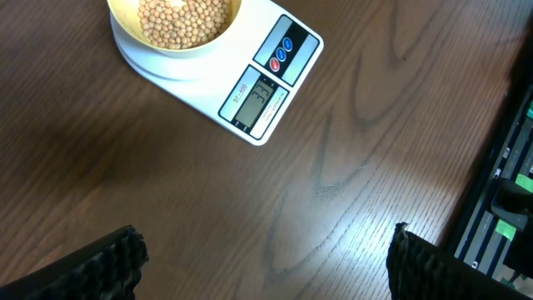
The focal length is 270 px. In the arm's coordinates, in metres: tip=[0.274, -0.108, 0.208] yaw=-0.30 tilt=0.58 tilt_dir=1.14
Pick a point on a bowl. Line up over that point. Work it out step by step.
Bowl: at (128, 15)
Where the gripper would land: (250, 202)
Error right in the image ~ -0.120 m
Error up in the image ~ 0.178 m
Image right, in the arm's axes = (cos(yaw), sin(yaw)) = (cos(-0.30), sin(-0.30)) = (0.955, -0.296)
Image up, in the arm's axes = (-sin(yaw), cos(yaw)) = (0.296, 0.955)
Move = error right * image right + error up * image up = -0.120 * (0.955, -0.296) + 0.178 * (0.296, 0.955) = (-0.062, 0.206) m
Goal = tip + move = (0.274, -0.108) + (-0.062, 0.206) = (0.212, 0.098) m
Distance to move = sqrt((-0.062)**2 + 0.206**2) = 0.215 m
Lined up to begin with (within 0.02 m)? 0.215 >= 0.02, so no
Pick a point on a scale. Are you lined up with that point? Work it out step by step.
Scale: at (237, 82)
Where the gripper would land: (250, 202)
Error right in the image ~ -0.018 m
Error up in the image ~ 0.132 m
Image right, in the arm's axes = (cos(yaw), sin(yaw)) = (cos(-0.30), sin(-0.30)) = (0.955, -0.296)
Image up, in the arm's axes = (-sin(yaw), cos(yaw)) = (0.296, 0.955)
Move = error right * image right + error up * image up = -0.018 * (0.955, -0.296) + 0.132 * (0.296, 0.955) = (0.022, 0.131) m
Goal = tip + move = (0.274, -0.108) + (0.022, 0.131) = (0.296, 0.023) m
Distance to move = sqrt(0.022**2 + 0.131**2) = 0.133 m
Lined up (within 0.02 m)? 0.133 >= 0.02, so no
